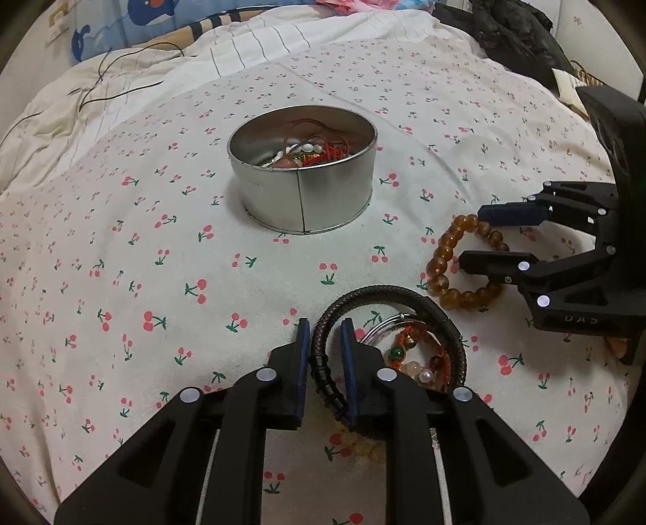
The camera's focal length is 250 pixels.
Need to know the nearer one: point column 221, row 407 or point column 201, row 88.

point column 221, row 407

Compare the depth of point column 330, row 443 and point column 487, row 235. Which is farther?

point column 487, row 235

What depth does the camera see point column 386, row 306 at? Answer in mm.

approx. 133 mm

In this picture, how far from the camera is point column 339, row 79? Answer in mm.

approx. 283 mm

